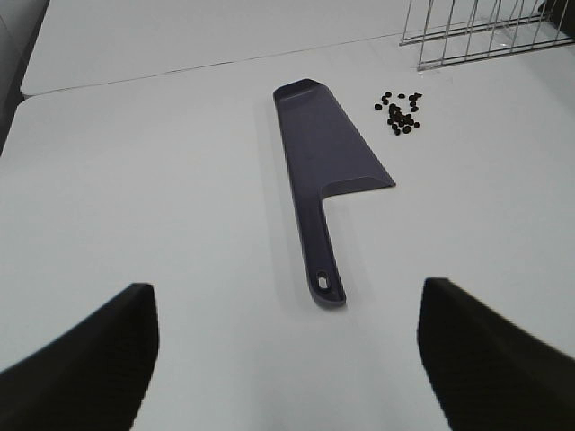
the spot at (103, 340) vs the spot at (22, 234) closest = The spot at (103, 340).
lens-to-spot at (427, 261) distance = 42.2 cm.
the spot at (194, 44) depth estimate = 71.5 cm.
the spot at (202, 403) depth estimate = 35.1 cm.
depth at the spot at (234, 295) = 41.2 cm.
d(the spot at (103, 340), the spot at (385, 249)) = 37.1 cm.
